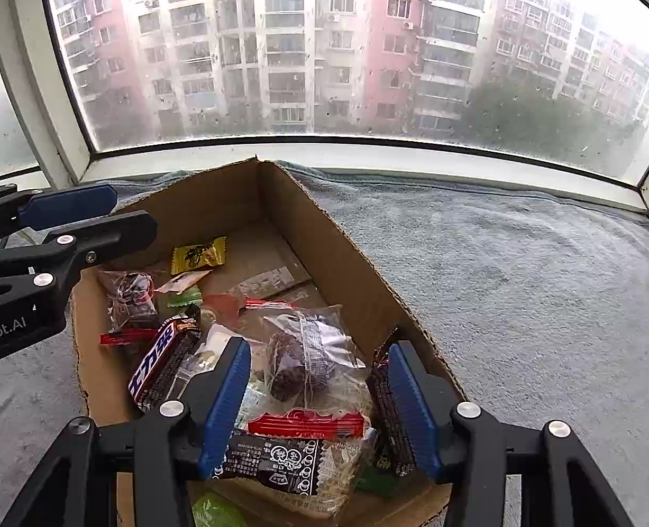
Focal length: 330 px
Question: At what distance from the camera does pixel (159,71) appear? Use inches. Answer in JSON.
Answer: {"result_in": 10.2}

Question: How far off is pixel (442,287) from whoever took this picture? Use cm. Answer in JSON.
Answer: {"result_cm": 24.5}

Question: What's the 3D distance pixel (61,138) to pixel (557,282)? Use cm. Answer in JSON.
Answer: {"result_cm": 54.3}

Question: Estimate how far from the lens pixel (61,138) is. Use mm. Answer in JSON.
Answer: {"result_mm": 260}

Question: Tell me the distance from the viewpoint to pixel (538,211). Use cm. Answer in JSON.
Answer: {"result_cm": 31.1}

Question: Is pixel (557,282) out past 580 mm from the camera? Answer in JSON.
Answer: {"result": false}

